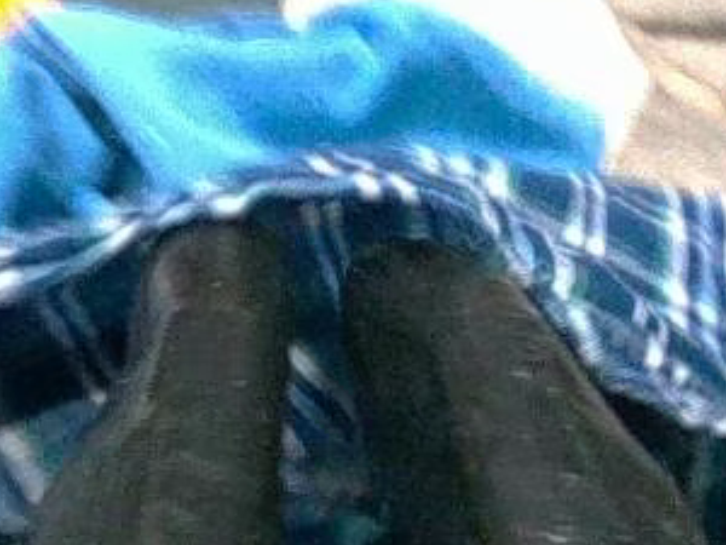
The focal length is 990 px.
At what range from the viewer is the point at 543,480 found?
64mm

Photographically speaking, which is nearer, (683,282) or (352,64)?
(683,282)

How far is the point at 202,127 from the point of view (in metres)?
0.180

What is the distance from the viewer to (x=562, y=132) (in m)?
0.203

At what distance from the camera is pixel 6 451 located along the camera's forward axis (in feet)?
0.355

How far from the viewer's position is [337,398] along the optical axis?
10.3cm

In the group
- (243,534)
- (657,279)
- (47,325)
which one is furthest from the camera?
(657,279)

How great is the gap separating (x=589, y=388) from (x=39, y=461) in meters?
0.065

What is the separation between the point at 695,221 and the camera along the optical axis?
167mm

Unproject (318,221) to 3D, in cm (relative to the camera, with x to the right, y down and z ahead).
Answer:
(-0.5, -0.5, 9.7)

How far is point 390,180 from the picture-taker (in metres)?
0.097

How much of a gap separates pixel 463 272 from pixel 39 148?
107 millimetres

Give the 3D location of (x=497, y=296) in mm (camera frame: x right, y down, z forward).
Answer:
(11, 2, 80)

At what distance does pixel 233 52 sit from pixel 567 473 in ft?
0.464

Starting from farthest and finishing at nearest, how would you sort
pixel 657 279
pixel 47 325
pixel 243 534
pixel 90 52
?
pixel 90 52 → pixel 657 279 → pixel 47 325 → pixel 243 534

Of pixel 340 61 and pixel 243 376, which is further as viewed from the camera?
pixel 340 61

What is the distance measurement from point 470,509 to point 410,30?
13.8 centimetres

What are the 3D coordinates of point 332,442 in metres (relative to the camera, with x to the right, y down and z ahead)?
(-0.003, 0.018, 0.104)

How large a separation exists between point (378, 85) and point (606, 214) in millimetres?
54

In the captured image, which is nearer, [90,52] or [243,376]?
[243,376]

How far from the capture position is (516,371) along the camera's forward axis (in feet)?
0.232

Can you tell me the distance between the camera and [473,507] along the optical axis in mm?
63

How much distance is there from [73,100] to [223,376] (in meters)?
0.126
